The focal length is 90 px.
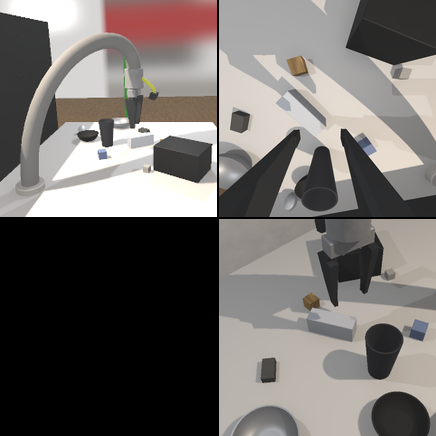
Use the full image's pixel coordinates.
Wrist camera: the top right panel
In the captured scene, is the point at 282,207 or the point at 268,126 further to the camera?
the point at 282,207

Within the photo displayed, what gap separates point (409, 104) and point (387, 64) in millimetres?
124

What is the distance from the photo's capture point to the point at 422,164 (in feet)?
0.96

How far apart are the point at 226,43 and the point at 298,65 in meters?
0.16

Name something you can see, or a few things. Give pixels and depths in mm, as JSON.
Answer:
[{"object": "cube", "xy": [402, 73], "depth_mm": 187}, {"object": "cup", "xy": [320, 180], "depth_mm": 161}, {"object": "bowl", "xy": [232, 169], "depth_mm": 273}, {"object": "ball", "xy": [290, 202], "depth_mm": 282}, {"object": "block", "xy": [302, 111], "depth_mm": 177}]

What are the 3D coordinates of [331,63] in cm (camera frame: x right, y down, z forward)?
(0.8, -10.2, 19.7)

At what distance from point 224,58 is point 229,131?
184mm

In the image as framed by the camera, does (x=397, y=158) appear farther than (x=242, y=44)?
Yes

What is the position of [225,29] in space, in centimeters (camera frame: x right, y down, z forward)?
(-20.5, -15.9, 17.5)

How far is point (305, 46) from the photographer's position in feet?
0.61

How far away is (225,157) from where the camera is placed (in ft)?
0.72

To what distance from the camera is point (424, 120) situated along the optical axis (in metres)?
0.24

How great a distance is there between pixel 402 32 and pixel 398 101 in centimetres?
16.9

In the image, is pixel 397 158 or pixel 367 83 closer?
pixel 367 83

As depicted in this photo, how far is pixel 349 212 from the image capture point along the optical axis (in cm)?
38.8

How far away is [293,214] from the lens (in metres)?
0.35

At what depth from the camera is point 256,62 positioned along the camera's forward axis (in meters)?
0.19

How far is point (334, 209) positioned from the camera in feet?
1.15
